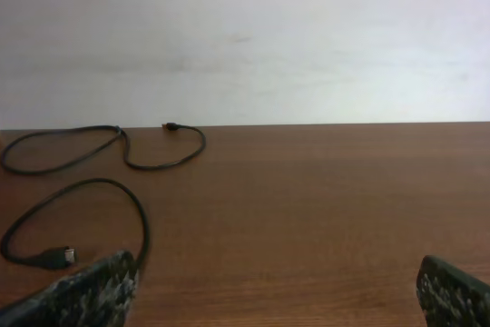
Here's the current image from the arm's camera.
Lateral offset, tool tip to the small plug located at [57, 258]? Round it.
left by 0.23 m

How far in the gripper's pointing direction does the small plug located at [57, 258] lie beyond the fingertips? Round it.
0.15 m

